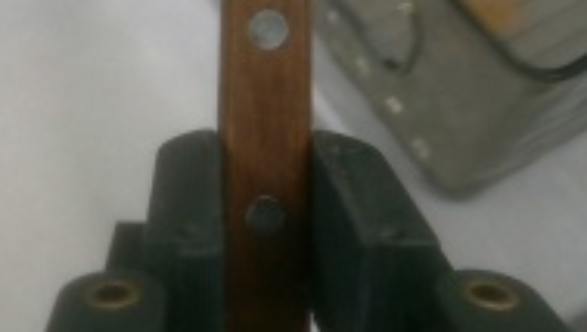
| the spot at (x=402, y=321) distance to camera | 2.9 in. |
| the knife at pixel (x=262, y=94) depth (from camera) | 3.3 in. |
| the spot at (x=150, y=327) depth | 2.4 in. |
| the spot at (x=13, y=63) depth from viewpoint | 9.3 in. |
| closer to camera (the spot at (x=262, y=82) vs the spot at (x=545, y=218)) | The spot at (x=262, y=82). |
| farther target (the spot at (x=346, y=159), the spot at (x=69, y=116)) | The spot at (x=69, y=116). |
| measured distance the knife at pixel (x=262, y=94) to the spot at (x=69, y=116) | 6.4 in. |
